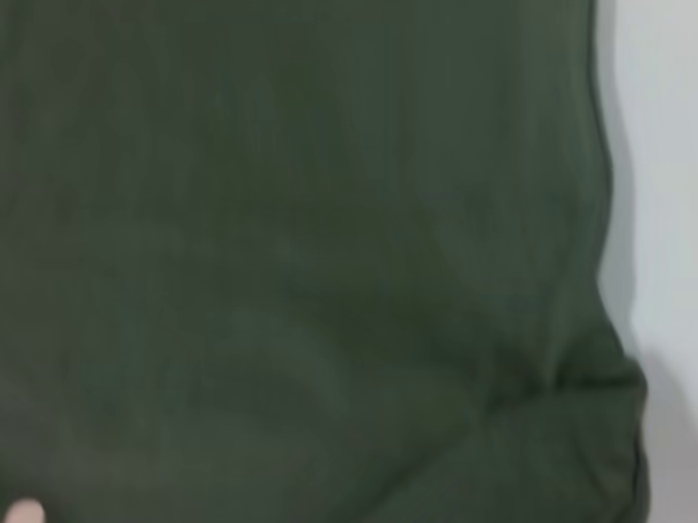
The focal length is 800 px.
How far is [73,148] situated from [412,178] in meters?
0.12

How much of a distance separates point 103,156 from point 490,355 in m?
0.15

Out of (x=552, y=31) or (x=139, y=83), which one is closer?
(x=552, y=31)

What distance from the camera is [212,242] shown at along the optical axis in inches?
10.47

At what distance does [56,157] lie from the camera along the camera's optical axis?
0.955ft

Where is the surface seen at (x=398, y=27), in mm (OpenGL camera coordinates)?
(16, 76, -262)

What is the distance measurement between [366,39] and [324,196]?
5.4 centimetres

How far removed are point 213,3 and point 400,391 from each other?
0.15 meters

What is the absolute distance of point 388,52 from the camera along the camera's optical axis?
261 millimetres

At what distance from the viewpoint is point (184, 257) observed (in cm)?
26.8

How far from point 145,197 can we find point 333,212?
0.07m

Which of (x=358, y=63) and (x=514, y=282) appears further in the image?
(x=358, y=63)

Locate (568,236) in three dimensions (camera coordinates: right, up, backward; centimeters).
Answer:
(6.3, 0.7, -22.9)

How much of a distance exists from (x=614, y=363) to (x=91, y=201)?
180 mm

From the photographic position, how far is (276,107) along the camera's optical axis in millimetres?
270

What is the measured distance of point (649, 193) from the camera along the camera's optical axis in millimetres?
229

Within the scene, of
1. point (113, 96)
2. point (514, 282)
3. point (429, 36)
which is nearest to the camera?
point (514, 282)

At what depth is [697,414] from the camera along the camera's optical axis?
0.21 m

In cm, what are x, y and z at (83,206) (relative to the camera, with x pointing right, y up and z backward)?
(-9.1, 1.9, -28.4)

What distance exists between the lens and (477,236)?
0.24 meters

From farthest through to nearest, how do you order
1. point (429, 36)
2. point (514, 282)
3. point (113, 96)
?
point (113, 96)
point (429, 36)
point (514, 282)

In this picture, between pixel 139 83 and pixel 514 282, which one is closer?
pixel 514 282

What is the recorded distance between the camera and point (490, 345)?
0.23 metres
